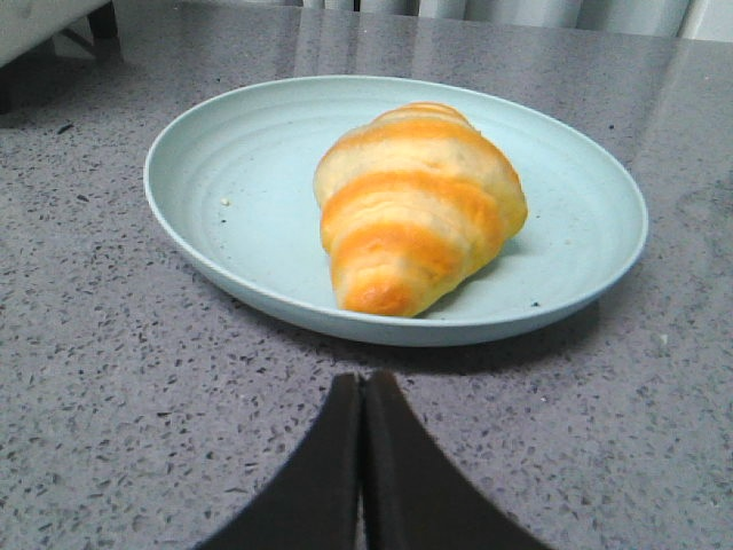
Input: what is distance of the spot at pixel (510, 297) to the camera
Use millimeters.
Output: I'd say 212mm.
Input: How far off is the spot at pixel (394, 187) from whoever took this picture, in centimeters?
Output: 19.6cm from the camera.
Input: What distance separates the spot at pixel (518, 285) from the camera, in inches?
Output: Maybe 8.6in.
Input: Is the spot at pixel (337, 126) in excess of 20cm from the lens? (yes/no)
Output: yes
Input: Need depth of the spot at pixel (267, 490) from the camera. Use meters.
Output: It's 0.074m away.
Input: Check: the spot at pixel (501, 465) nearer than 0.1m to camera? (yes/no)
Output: no
